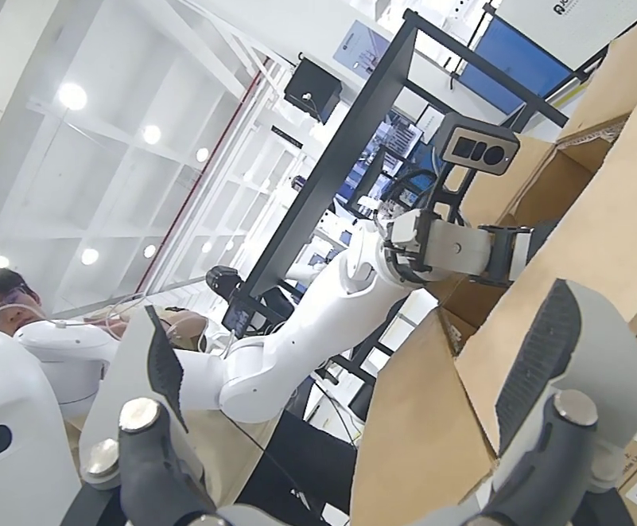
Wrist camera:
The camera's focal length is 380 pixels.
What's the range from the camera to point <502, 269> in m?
0.297 m.
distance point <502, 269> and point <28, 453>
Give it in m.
0.449 m.
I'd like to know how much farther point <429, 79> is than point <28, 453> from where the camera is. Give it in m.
3.505 m.
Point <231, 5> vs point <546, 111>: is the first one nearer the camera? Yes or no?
No.
